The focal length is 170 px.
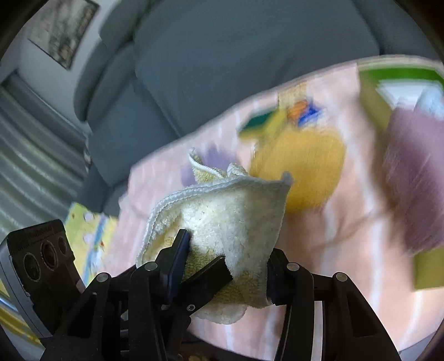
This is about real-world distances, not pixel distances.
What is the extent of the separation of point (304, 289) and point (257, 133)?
0.25m

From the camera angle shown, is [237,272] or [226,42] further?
[226,42]

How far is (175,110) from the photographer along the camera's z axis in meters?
0.47

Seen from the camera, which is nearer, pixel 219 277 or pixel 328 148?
pixel 219 277

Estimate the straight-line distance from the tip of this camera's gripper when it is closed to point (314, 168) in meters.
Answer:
0.11

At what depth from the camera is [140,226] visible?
1.326 feet

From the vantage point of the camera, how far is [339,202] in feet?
0.51

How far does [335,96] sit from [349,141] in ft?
0.38

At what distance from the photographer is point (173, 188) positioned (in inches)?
15.62

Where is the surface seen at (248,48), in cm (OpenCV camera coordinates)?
(6.3, -31.8, 28.5)

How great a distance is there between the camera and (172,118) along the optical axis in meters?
0.49

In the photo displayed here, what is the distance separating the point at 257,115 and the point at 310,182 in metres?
0.20

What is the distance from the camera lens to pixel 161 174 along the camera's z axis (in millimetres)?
483

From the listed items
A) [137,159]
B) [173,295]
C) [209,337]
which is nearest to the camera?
[173,295]

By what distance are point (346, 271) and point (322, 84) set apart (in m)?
0.33

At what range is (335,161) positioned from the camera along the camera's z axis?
13.2cm

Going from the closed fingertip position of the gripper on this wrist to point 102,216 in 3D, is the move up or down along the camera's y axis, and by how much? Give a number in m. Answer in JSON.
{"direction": "down", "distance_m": 0.101}

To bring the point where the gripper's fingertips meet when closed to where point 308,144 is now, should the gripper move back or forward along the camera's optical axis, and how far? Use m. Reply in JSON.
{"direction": "forward", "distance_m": 0.028}

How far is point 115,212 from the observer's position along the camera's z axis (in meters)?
0.66

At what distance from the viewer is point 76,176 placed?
105.8 cm

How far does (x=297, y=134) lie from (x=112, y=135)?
73.5 centimetres

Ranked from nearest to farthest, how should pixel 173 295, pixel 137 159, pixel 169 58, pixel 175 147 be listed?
pixel 173 295 < pixel 169 58 < pixel 175 147 < pixel 137 159

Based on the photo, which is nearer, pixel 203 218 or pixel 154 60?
pixel 203 218

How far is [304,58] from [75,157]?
165.5 centimetres

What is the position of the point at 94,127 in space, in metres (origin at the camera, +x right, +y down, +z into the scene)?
(-0.773, -0.381, 0.783)

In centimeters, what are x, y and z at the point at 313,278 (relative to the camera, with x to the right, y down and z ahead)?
(4.4, 4.2, 6.5)

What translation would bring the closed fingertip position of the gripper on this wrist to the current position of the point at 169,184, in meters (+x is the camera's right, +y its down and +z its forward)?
(-0.133, -0.051, 0.293)
